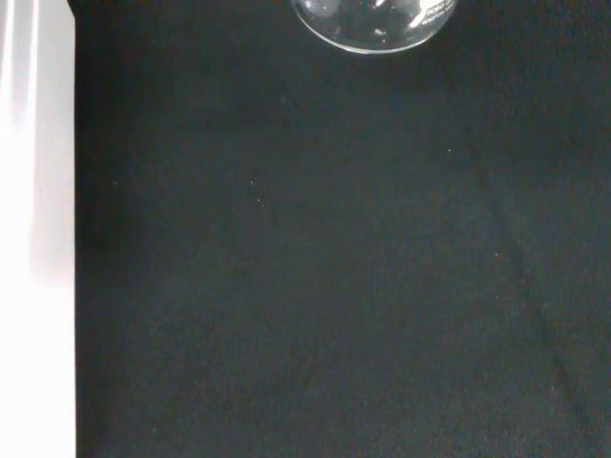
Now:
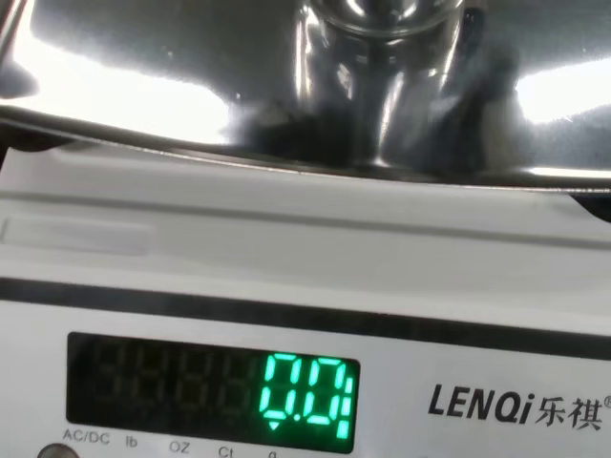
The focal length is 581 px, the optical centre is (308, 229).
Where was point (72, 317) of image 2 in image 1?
out of view
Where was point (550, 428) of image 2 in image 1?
out of view
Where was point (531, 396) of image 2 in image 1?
out of view
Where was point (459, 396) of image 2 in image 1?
out of view
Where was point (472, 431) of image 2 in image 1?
out of view
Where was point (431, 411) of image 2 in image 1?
out of view
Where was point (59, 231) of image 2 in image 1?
out of view
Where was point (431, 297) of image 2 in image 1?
out of view
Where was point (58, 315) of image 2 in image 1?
out of view
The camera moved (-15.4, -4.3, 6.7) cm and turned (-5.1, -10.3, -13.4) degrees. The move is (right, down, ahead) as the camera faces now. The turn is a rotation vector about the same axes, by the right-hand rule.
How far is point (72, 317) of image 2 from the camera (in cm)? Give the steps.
Match in image 1: out of view, so can't triangulate
Depth by eye ≈ 15.6 cm
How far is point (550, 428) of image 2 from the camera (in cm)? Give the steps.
Match in image 1: out of view, so can't triangulate
Depth by eye ≈ 14.8 cm
